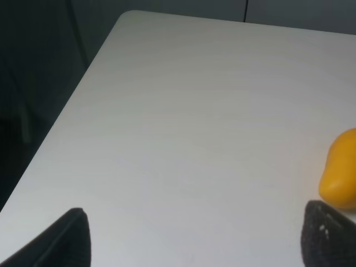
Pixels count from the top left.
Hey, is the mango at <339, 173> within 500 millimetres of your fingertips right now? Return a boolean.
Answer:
True
